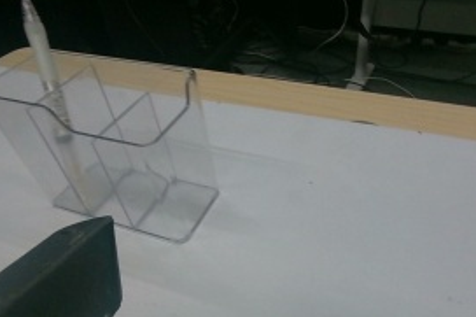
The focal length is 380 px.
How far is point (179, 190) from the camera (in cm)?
26.1
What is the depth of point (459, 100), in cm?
151.9
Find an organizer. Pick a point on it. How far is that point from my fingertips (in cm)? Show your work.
Where the fingertips would meet: at (296, 233), depth: about 11.2 cm
Organizer: at (109, 140), depth: about 21.1 cm
Ahead = object depth - fingertip depth = 21.1 - 11.2 = 9.9 cm
Right of the fingertips: about -9.6 cm
Down from the fingertips: about -4.4 cm
Straight-line distance = sqrt(ahead^2 + right^2 + down^2) = sqrt(9.9^2 + (-9.6)^2 + (-4.4)^2) = 14.5 cm
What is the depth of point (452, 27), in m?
1.368
